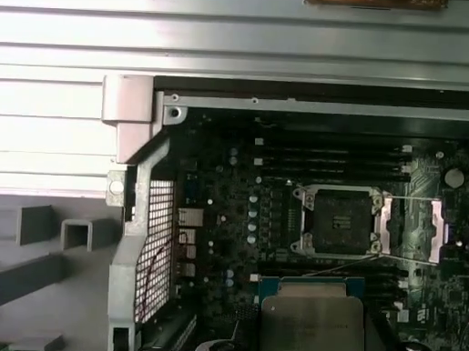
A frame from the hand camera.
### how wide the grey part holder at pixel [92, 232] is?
3.2 cm

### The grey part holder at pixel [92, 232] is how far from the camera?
34.8 cm

